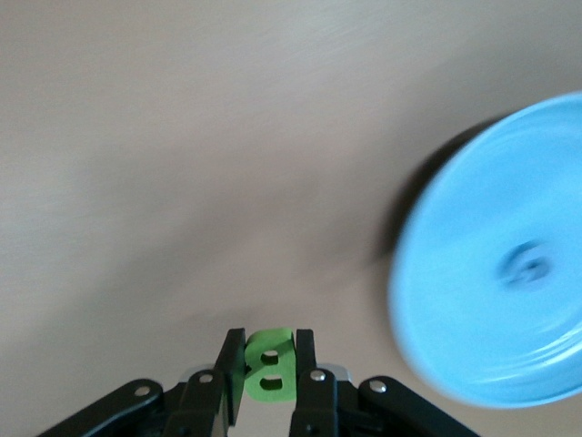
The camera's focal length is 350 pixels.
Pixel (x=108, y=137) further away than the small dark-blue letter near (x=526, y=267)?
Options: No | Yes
No

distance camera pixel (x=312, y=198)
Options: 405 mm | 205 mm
205 mm

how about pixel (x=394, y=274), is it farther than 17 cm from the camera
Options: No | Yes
Yes

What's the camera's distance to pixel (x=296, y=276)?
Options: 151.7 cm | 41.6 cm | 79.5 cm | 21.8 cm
21.8 cm

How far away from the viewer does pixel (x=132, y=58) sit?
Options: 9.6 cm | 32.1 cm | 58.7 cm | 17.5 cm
17.5 cm

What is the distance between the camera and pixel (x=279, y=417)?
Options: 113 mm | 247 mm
247 mm

